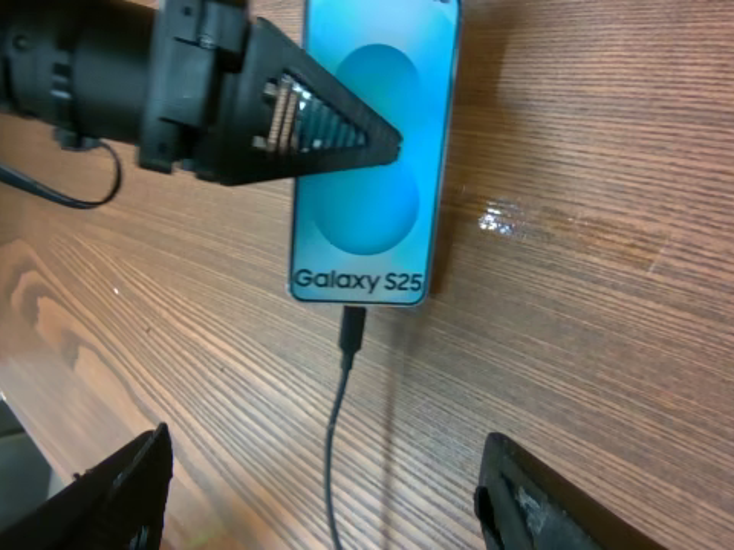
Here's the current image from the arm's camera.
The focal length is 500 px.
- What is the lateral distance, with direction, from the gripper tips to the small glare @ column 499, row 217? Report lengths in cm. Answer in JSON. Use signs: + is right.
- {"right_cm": 8.1}
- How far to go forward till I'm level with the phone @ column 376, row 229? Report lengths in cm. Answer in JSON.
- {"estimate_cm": 14.1}
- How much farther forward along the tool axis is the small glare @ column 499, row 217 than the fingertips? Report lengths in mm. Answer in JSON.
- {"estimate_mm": 152}
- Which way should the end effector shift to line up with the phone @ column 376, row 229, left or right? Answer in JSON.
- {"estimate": "right"}
